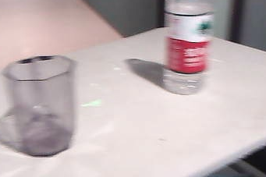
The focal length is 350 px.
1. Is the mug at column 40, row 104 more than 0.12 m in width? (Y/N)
N.
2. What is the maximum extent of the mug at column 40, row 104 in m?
0.121 m.
